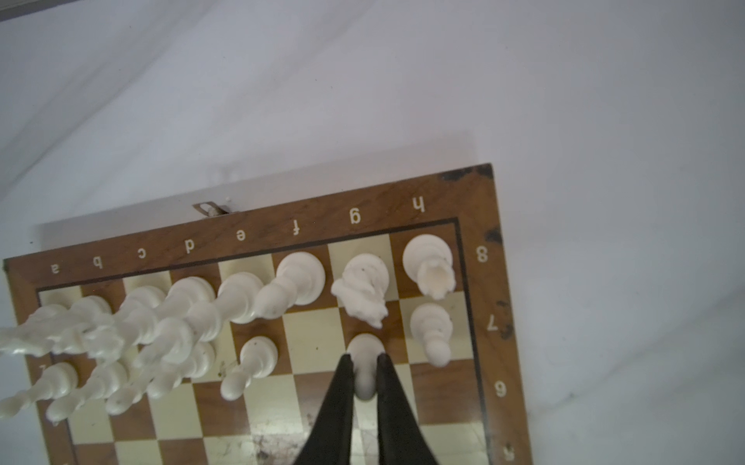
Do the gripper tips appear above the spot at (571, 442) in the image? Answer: Yes.
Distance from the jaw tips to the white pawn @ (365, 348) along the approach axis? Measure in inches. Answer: Close to 0.3 in.
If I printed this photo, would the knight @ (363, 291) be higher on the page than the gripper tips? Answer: Yes.
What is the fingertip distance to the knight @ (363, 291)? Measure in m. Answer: The fingertips are 0.033 m from the knight @ (363, 291).
